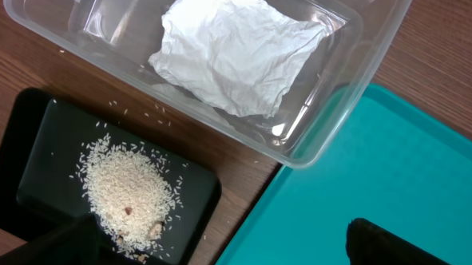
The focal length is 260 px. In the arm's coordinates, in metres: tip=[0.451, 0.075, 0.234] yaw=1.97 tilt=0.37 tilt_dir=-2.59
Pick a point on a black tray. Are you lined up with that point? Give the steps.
Black tray: at (33, 200)
Going straight down, the gripper lands at: (234, 146)
Gap right in the image ≈ -0.285 m
Gap up in the image ≈ -0.086 m
Image right, in the arm's axes = (cos(yaw), sin(yaw)) = (cos(1.97), sin(1.97)) = (-0.389, 0.921)
Image up, in the arm's axes = (-sin(yaw), cos(yaw)) = (-0.921, -0.389)
Move = gap right × image right + gap up × image up = -0.285 × (-0.389, 0.921) + (-0.086) × (-0.921, -0.389) = (0.190, -0.229) m
Target = tip + move = (0.451, 0.075) + (0.190, -0.229) = (0.641, -0.154) m
Distance to move = √(0.190² + (-0.229)²) = 0.298 m
Lined up (within 0.02 m)? 0.298 ≥ 0.02, so no
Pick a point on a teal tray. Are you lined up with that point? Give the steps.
Teal tray: at (393, 176)
Going straight down, the gripper lands at: (234, 146)
Gap right in the image ≈ 0.198 m
Gap up in the image ≈ -0.032 m
Image right, in the arm's axes = (cos(yaw), sin(yaw)) = (cos(1.97), sin(1.97)) = (-0.389, 0.921)
Image up, in the arm's axes = (-sin(yaw), cos(yaw)) = (-0.921, -0.389)
Move = gap right × image right + gap up × image up = 0.198 × (-0.389, 0.921) + (-0.032) × (-0.921, -0.389) = (-0.048, 0.195) m
Target = tip + move = (0.451, 0.075) + (-0.048, 0.195) = (0.403, 0.270) m
Distance to move = √((-0.048)² + 0.195²) = 0.201 m
Lined up (within 0.02 m)? 0.201 ≥ 0.02, so no
